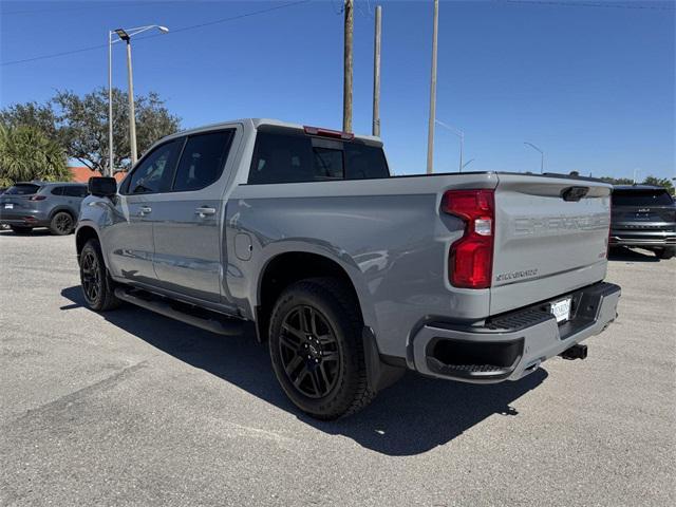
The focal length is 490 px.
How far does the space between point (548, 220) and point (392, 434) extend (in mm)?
1586

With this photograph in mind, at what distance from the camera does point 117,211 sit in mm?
5141

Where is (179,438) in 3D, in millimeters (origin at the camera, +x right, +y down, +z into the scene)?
(-957, 1116, 2932)

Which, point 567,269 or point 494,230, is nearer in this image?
point 494,230

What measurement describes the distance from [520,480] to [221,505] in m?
1.52

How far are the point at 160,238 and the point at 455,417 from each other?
2.94 metres

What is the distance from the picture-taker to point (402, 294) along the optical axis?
2.55 m

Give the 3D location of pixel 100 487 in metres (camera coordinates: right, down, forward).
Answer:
(-1.19, 1.18, 2.45)

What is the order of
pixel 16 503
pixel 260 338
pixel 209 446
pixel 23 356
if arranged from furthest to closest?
pixel 23 356
pixel 260 338
pixel 209 446
pixel 16 503

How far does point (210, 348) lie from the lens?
4.67m

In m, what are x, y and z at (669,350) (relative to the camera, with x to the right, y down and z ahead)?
(3.18, 0.93, 4.68)

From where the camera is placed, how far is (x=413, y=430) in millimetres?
3074

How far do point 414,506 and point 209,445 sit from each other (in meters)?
1.25

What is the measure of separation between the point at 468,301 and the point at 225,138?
2.55 m

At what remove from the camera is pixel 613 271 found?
9.32 metres

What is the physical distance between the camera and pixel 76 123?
1720 inches

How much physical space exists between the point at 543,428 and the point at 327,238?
1834 millimetres

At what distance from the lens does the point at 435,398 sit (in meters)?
3.56

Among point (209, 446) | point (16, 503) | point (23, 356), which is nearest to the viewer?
point (16, 503)

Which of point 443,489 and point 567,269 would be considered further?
point 567,269

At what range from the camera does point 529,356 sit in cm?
248

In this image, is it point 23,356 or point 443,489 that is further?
point 23,356

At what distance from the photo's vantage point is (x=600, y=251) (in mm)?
3473
